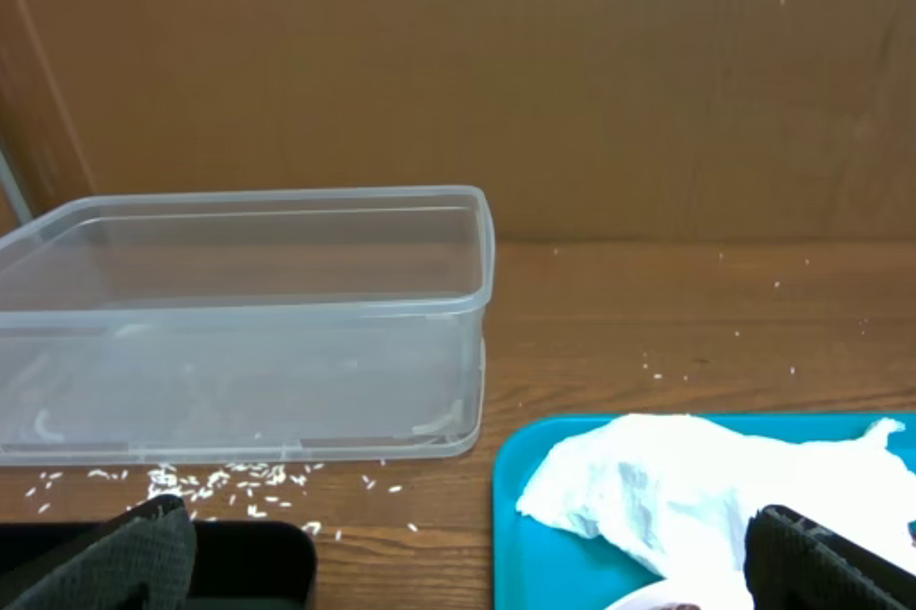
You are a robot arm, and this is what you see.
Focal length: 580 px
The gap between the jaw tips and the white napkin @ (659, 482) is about 19 cm.
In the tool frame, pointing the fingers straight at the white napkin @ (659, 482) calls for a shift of 8 cm right and 11 cm down.
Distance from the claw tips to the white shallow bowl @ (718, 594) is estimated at 19 cm.
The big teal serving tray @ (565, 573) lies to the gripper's right.
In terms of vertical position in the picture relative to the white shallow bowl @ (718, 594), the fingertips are further up.
